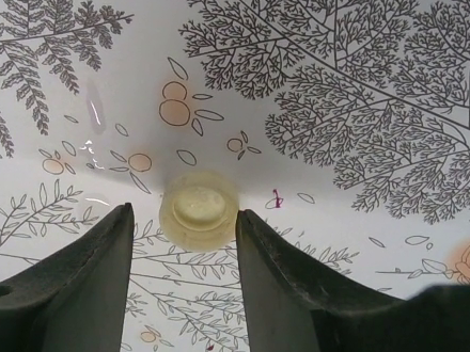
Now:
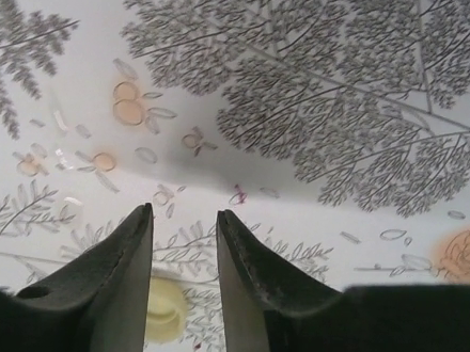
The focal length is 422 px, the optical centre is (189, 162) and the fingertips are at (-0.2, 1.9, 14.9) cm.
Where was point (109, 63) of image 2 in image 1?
[161, 61]
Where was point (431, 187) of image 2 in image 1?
[458, 196]
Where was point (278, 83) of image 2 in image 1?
[331, 92]
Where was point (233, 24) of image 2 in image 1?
[296, 30]
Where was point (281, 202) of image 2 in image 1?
[316, 207]
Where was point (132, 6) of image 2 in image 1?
[195, 4]
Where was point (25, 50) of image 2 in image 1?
[68, 41]
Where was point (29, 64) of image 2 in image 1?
[71, 56]
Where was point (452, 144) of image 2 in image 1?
out of view
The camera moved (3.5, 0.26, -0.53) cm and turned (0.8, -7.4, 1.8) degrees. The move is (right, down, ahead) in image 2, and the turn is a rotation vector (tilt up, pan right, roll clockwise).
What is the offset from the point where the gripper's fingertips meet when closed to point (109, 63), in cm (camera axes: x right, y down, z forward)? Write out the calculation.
In image 1: (161, 61)
Lens distortion: small
Corrected for the turn = (161, 61) rotated by (-0.8, 7.4, -1.8) degrees = (213, 67)
Shift in x = 213 − 109 = 104 px
Pixels from centre = 213 − 189 = 24 px
Depth = (focal length × move right − pixels from centre × move ahead) / shift = (422 × 3.5 − 24 × (-0.53)) / 104 = (1477 − (-12.72)) / 104 = 1489.72 / 104 = 14.3 cm
Right of the camera = (x − centre x) × depth / focal length = (109 − 189) × 14.3 / 422 = -2.7 cm
Down from the camera = (y − centre y) × depth / focal length = (63 − 162) × 14.3 / 422 = -3.4 cm
Offset = (right, down, depth) − fingertips = (-2.7, -3.4, 14.3) − (-0.2, 1.9, 14.9) = (-2.5, -5.3, -0.6) cm
Between the fingers? no
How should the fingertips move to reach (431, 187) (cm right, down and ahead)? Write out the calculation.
In image 1: (458, 196)
Lens distortion: small
Corrected for the turn = (458, 196) rotated by (-0.8, 7.4, -1.8) degrees = (544, 195)
Shift in x = 544 − 431 = 113 px
Pixels from centre = 544 − 189 = 355 px
Depth = (focal length × move right − pixels from centre × move ahead) / shift = (422 × 3.5 − 355 × (-0.53)) / 113 = (1477 − (-188.15)) / 113 = 1665.15 / 113 = 14.7 cm
Right of the camera = (x − centre x) × depth / focal length = (431 − 189) × 14.7 / 422 = 8.4 cm
Down from the camera = (y − centre y) × depth / focal length = (187 − 162) × 14.7 / 422 = 0.9 cm
Offset = (right, down, depth) − fingertips = (8.4, 0.9, 14.7) − (-0.2, 1.9, 14.9) = (8.6, -1.0, -0.2) cm
Between the fingers? no
